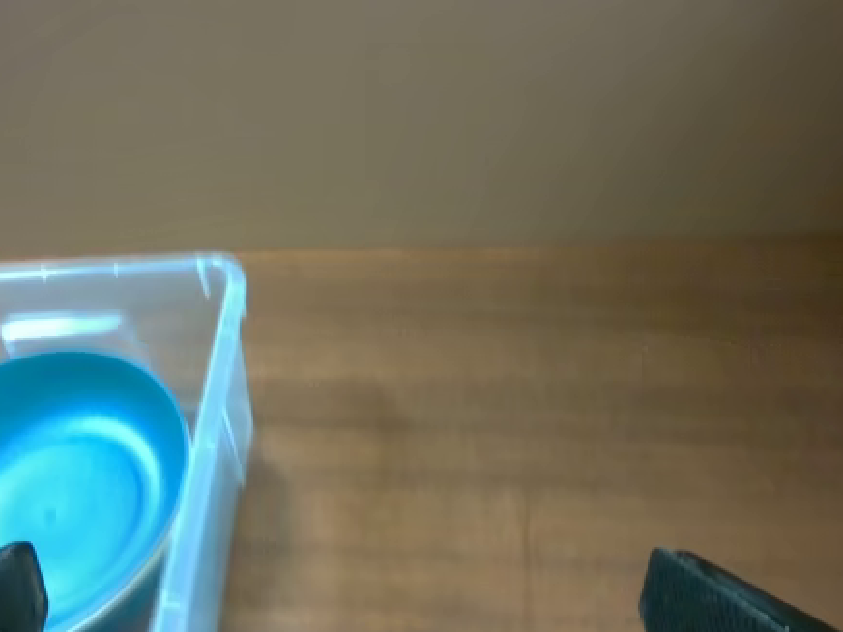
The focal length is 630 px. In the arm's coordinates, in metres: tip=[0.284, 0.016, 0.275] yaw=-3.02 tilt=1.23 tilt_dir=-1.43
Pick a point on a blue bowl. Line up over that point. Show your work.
Blue bowl: pixel (41, 455)
Where the gripper would land: below the picture
Error right in the picture ≈ -0.233 m
Error up in the picture ≈ 0.210 m
Picture right, in the arm's axes = (cos(yaw), sin(yaw)) = (cos(-3.02), sin(-3.02)) = (-0.993, -0.121)
Picture up, in the arm's axes = (-sin(yaw), cos(yaw)) = (0.121, -0.993)
Move = error right · picture right + error up · picture up = -0.233 · (-0.993, -0.121) + 0.210 · (0.121, -0.993) = (0.257, -0.180) m
Target = tip + move = (0.284, 0.016) + (0.257, -0.180) = (0.541, -0.164) m
Length of the move = √(0.257² + (-0.180)²) = 0.314 m
Lined up before the move (within 0.02 m)? 0.314 ≥ 0.02, so no
